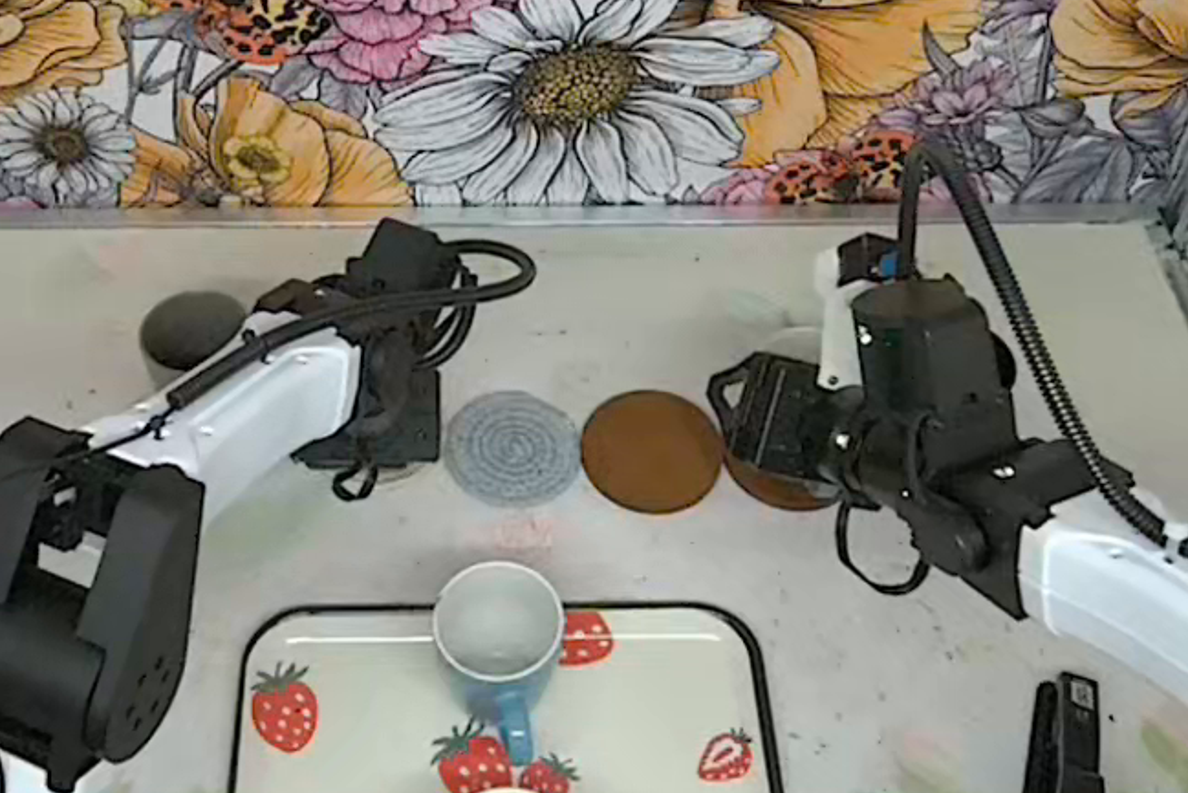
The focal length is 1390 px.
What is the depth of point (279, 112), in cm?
120.2
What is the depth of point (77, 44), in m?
1.155
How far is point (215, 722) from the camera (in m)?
0.932
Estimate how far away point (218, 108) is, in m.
1.202
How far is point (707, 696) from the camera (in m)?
0.938
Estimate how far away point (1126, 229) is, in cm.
126.7
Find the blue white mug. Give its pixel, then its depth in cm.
(500, 623), 92.8 cm
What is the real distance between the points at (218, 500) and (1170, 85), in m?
0.949
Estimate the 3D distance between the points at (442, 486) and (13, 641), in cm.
51.1
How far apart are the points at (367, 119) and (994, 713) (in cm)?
68.7
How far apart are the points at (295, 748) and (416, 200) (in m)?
0.553
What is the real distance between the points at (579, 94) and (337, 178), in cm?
23.6
